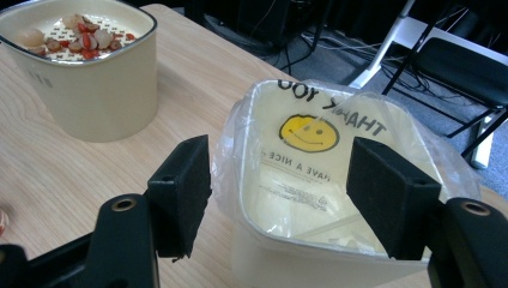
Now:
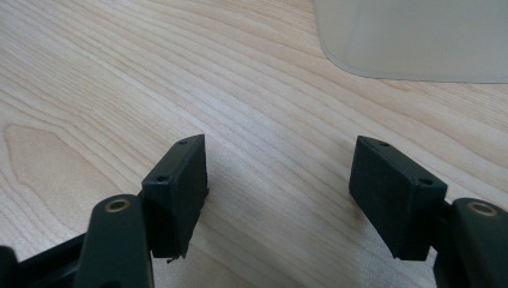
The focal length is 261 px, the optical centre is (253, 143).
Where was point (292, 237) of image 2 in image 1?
out of view
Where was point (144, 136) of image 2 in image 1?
out of view
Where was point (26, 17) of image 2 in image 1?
[64, 215]
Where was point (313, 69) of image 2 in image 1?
[221, 276]
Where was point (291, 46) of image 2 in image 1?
[213, 257]
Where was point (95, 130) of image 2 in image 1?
out of view
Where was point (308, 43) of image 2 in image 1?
[223, 256]
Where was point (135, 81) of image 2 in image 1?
hidden
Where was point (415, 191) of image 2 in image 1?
on the gripper
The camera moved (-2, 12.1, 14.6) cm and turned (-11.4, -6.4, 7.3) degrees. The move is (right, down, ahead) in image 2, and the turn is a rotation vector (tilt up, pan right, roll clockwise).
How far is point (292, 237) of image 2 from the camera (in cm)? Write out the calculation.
Match in image 1: out of view, so can't triangulate
Depth ≈ 9.7 cm
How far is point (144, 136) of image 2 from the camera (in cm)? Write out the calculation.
Match in image 1: out of view, so can't triangulate
Depth ≈ 12.0 cm
